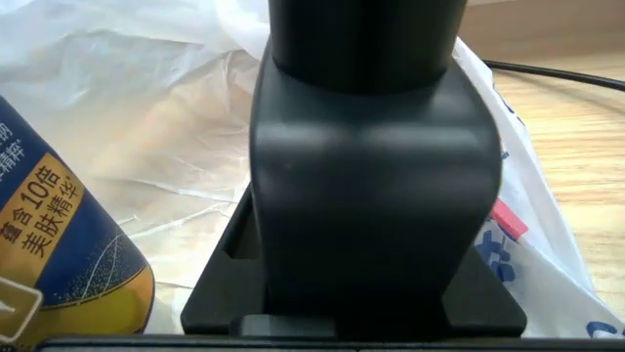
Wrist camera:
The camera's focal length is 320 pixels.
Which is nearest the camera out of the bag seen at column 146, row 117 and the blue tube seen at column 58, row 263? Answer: blue tube
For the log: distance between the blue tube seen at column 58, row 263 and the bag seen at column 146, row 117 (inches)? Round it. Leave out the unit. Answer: 5
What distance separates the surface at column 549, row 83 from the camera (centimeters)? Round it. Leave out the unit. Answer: 19
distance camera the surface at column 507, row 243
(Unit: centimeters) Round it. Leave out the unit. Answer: 10
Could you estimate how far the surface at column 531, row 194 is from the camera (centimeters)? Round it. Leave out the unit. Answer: 10
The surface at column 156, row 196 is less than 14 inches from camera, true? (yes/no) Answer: Yes.
